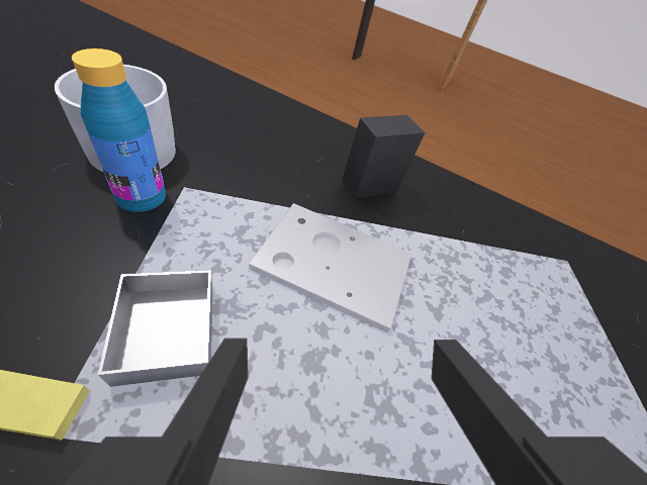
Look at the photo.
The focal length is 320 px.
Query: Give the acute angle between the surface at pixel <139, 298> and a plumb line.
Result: 90 degrees
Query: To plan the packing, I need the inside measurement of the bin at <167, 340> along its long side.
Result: 7.0cm
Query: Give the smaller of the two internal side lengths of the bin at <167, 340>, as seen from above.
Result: 6.0cm
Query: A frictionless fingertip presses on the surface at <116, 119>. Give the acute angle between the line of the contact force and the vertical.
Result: 69 degrees
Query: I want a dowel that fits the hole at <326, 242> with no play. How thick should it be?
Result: 2.8cm
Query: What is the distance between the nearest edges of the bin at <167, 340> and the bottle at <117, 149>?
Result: 9.0cm
